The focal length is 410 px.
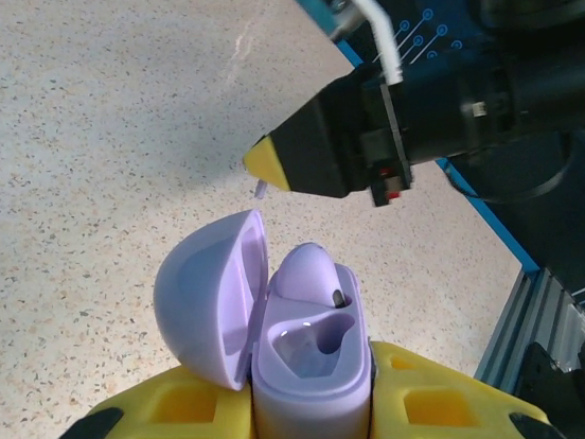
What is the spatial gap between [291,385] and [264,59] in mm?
554

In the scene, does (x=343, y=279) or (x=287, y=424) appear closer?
(x=287, y=424)

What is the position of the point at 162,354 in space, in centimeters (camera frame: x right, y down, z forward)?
(-8.6, 8.9, 27.7)

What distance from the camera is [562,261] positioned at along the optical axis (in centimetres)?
67.0

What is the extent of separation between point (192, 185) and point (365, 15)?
220mm

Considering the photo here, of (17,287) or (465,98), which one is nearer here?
(465,98)

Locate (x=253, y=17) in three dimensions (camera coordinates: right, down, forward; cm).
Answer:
(-5.7, -30.1, 61.2)

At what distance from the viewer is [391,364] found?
7.8cm

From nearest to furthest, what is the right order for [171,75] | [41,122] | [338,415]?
[338,415], [41,122], [171,75]

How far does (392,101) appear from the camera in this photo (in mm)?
215

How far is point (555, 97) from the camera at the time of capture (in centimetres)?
19.1

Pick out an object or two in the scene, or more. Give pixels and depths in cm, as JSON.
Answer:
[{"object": "open lilac charging case", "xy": [311, 369], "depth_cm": 7.2}, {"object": "desk", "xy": [96, 120], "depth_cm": 35.3}]

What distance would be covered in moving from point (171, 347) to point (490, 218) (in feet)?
2.392

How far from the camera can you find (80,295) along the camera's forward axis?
269 millimetres

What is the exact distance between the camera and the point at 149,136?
1.232 feet

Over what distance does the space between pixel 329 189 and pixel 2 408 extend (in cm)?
20.7

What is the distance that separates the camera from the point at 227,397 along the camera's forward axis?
6.7 cm

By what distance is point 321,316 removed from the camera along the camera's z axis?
0.078m
